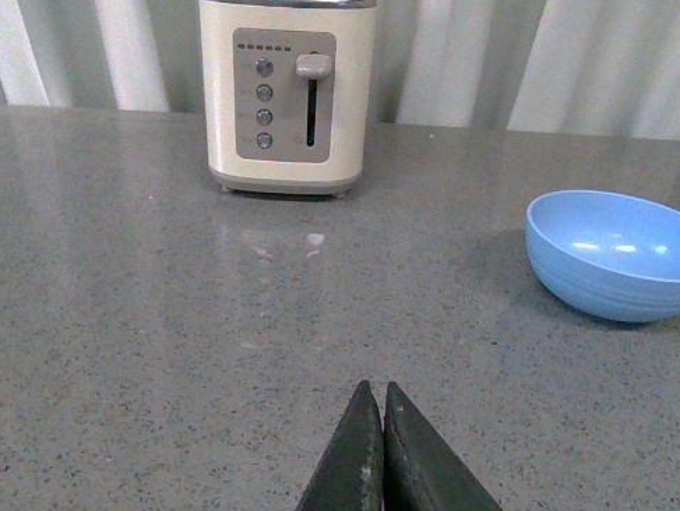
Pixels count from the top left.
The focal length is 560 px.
**Find the distance between the blue bowl located at (627, 253) and the camera. I need it in meters.**
0.434 m.

**Okay, the point at (423, 320) versus the point at (217, 436): which one's closer to the camera?**
The point at (217, 436).

**Tell me how far into the scene the point at (147, 274) sits, measured from the camera. I need it in meters.**
0.408 m.

**Is the point at (568, 377) nearer to the point the photo was taken from than the point at (474, 454)?**
No.

**How much further from the lens than the point at (176, 246) is the point at (531, 9), in meters?**
0.283 m.

